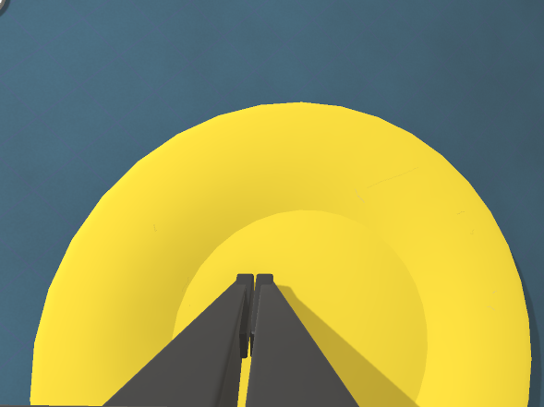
How far into the scene is the plate at pixel column 327, row 243, counting from the camera? In inches, please. -> 6.4 inches
How far into the scene is the spot at pixel column 501, row 124, counting from the camera? In inches, please. -> 7.8 inches
How far into the scene is the spot at pixel column 429, row 186, counting from the camera? In inches, please. -> 6.5 inches
How far into the scene is the spot at pixel column 126, row 17, counting from the camera? In inches, please. -> 6.2 inches
How far into the scene is the spot at pixel column 151, row 49, counting from the camera? In inches, please. -> 6.2 inches
How far into the scene is the spot at pixel column 0, row 300, counting from the camera? In inches, please. -> 5.3 inches
Need depth of the spot at pixel column 198, row 144 from the camera. In inches, please. -> 5.6 inches
